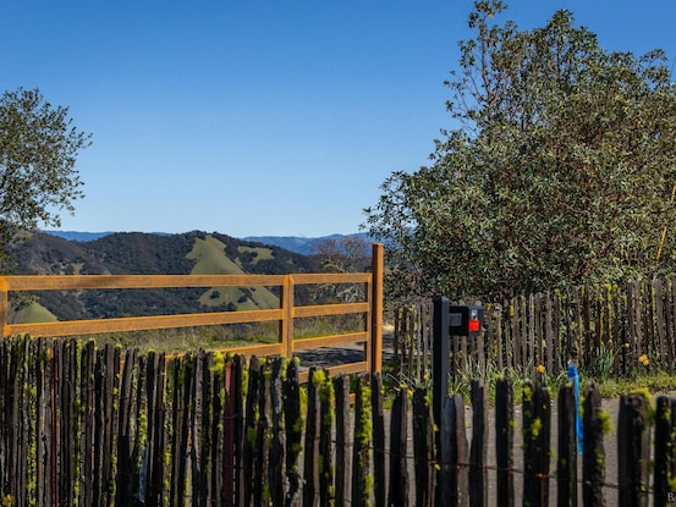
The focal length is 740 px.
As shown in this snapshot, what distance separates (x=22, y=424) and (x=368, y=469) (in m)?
3.04

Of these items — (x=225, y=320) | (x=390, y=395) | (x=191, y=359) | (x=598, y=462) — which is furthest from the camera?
(x=390, y=395)

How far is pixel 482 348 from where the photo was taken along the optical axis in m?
10.4

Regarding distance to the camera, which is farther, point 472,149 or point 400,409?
point 472,149

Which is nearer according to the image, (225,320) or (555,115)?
(225,320)

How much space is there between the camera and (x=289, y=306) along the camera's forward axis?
9.27 metres

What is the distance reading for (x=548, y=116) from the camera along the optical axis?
45.8 ft

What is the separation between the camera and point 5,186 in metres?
20.9

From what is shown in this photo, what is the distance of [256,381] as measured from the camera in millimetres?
4051

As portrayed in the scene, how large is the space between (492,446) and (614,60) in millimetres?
12297

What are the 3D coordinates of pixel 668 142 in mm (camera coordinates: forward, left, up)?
(15158, -6666, 2247)

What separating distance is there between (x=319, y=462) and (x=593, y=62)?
13.4m

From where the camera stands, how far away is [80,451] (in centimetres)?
506

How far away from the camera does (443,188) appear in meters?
14.2

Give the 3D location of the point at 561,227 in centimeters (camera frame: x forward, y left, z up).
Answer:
(1245, -373, 43)

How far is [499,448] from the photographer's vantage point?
126 inches

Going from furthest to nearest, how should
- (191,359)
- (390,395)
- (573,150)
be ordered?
(573,150) > (390,395) > (191,359)

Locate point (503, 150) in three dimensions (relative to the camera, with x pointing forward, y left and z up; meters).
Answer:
(13.71, -3.03, 1.89)

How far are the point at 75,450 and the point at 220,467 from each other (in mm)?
1399

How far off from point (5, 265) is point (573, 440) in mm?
20292

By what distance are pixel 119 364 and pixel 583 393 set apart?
3.15 m

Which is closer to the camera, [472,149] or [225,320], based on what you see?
[225,320]

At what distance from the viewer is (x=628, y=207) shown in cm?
1311
